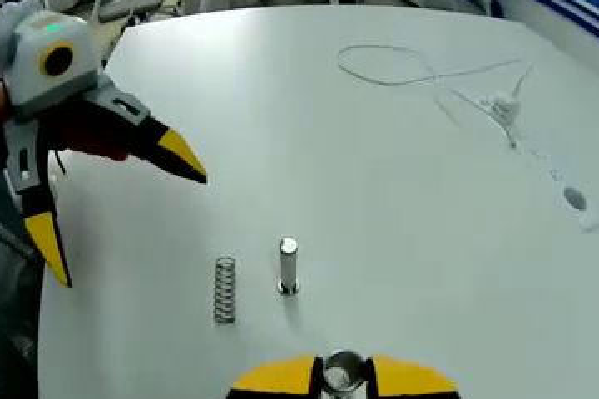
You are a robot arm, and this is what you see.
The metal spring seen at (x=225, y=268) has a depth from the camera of twenty-six centimetres.
